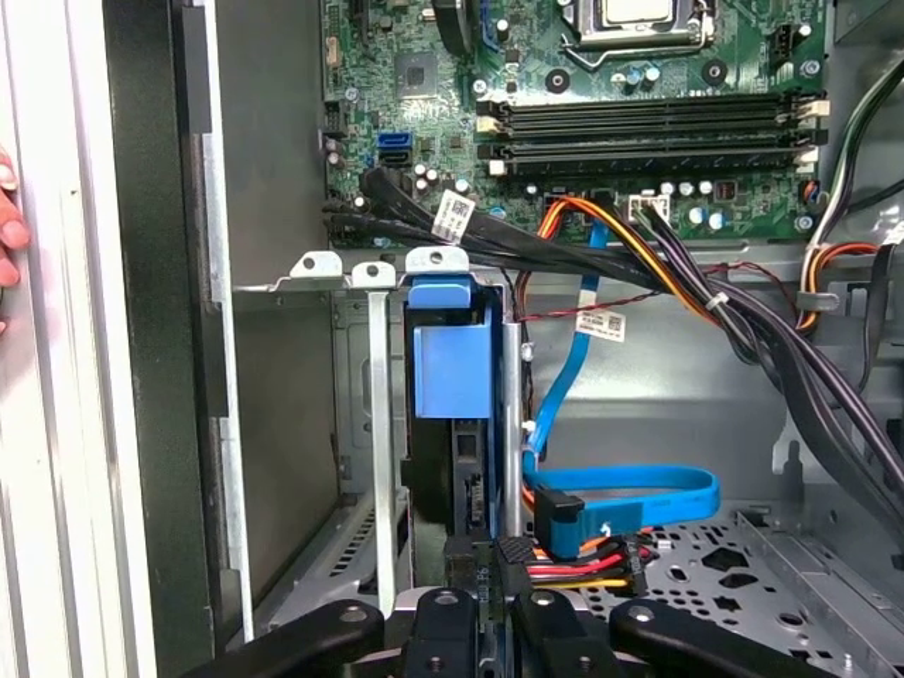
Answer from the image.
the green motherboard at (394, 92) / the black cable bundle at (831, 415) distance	0.243 m
